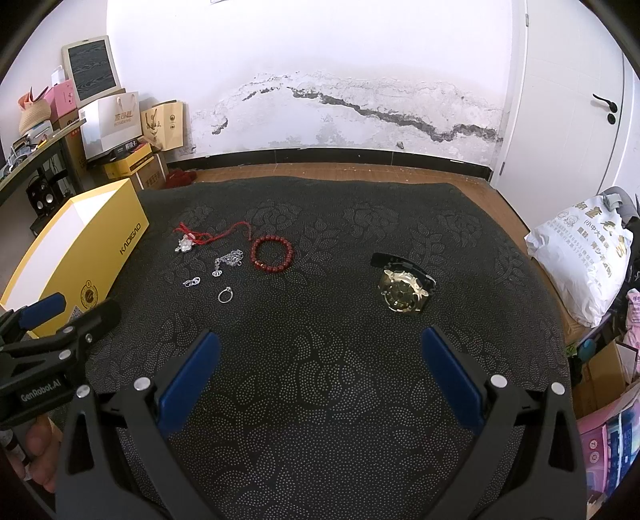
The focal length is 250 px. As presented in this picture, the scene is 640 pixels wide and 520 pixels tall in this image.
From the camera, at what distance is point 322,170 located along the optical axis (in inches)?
58.66

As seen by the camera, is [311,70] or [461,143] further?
[461,143]

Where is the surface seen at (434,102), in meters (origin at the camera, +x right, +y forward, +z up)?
(0.722, 1.204, 1.020)

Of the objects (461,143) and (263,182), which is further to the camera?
(461,143)

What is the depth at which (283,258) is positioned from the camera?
1.067 ft

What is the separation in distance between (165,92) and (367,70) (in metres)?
1.355

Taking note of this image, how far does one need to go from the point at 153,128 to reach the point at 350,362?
1815mm

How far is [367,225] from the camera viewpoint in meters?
0.372

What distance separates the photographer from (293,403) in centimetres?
19.6

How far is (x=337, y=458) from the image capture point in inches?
6.24

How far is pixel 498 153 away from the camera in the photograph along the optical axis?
1.327 meters

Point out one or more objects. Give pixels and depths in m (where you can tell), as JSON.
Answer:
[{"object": "watch", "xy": [404, 290], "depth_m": 0.245}, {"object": "white plastic bag", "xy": [580, 256]}, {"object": "white door", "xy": [568, 100]}, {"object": "bracelet", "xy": [272, 254]}]

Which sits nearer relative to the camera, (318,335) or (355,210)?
(318,335)

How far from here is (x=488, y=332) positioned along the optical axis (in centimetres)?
23.6

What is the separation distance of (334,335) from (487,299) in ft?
0.686

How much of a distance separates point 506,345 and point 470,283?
0.101 meters

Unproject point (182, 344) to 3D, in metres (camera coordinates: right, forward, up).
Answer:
(-0.157, 0.234, -0.093)

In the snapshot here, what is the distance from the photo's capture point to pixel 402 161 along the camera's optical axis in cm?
152.6
